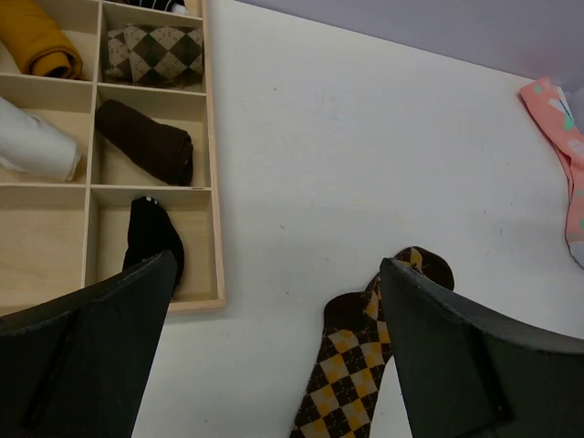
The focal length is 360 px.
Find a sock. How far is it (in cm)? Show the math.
Pixel: (152, 234)
Opposite edges: (127, 238), (182, 245)
Size in the image = sqrt((182 - 127)^2 + (245 - 238)^2) = 55 px
Actual size ≈ 4.8 cm
Distance from the camera = focal length * actual size / size in the image = 360 * 4.8 / 55 = 31.4 cm
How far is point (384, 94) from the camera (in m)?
0.54
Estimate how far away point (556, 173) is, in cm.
60.7
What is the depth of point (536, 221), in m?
0.55
